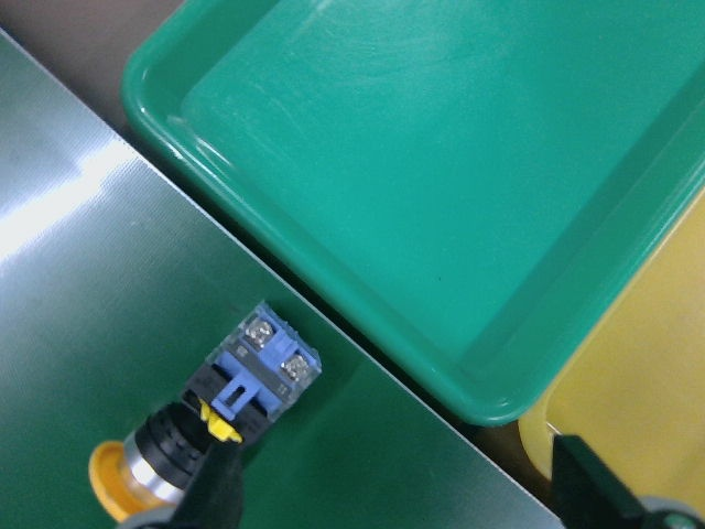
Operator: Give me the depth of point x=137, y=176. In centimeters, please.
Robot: About 19.0 cm
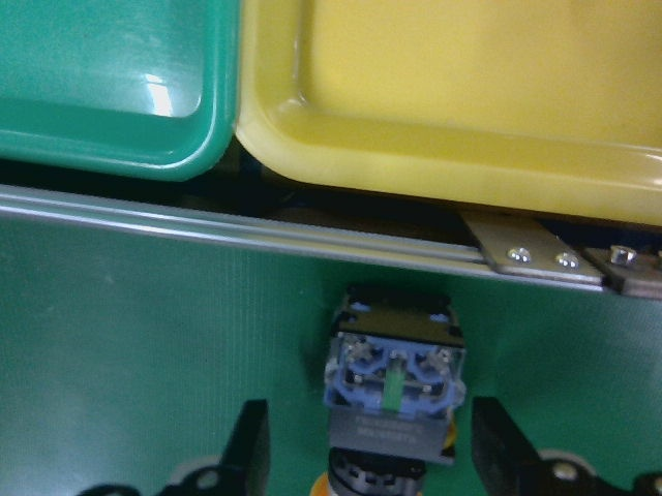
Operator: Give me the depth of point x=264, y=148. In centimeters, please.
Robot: About 17.7 cm
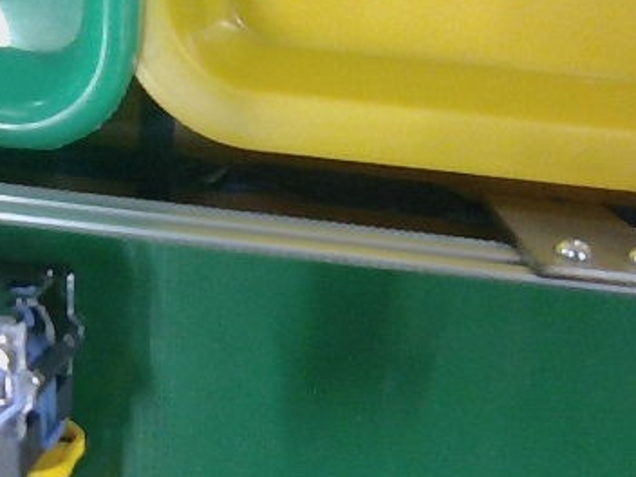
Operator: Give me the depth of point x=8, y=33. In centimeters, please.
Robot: About 22.1 cm
